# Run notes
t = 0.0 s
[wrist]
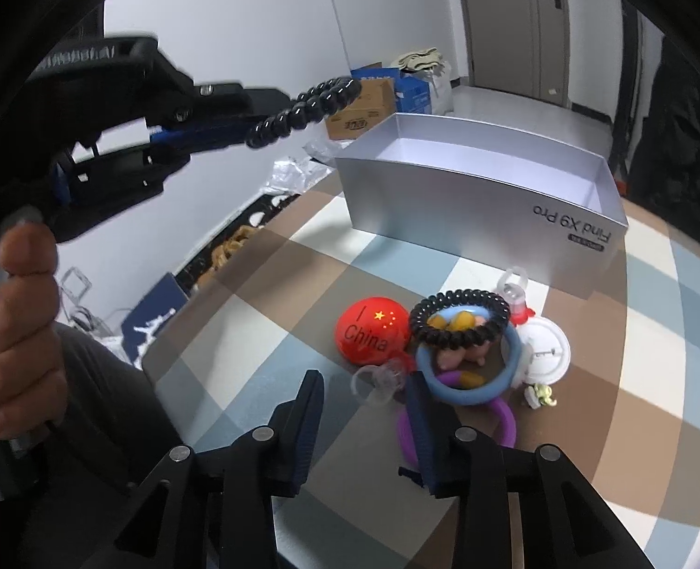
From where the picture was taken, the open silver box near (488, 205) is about 14 cm away.
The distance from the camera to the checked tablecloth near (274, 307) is 18 cm.
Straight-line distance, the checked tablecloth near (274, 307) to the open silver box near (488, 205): 14 cm.
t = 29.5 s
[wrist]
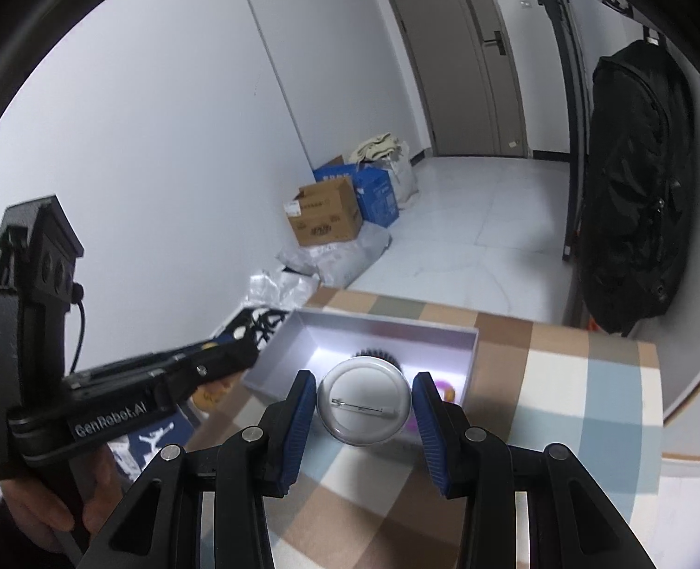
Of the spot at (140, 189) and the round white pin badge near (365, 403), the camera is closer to the round white pin badge near (365, 403).
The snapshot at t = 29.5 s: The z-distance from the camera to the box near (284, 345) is 27 cm.
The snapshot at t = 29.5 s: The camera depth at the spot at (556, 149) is 161 cm.
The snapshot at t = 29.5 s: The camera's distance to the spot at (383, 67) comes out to 166 cm.
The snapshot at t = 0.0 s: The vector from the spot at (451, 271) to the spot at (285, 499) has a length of 16 cm.
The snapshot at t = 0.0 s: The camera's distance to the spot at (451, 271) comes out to 17 cm.
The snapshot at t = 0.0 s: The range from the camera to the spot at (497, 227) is 15 cm.
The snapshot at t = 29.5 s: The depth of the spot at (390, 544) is 14 cm.
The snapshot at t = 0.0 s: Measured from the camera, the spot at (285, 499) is 11 cm away.
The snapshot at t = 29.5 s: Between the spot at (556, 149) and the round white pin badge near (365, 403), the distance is 246 cm.
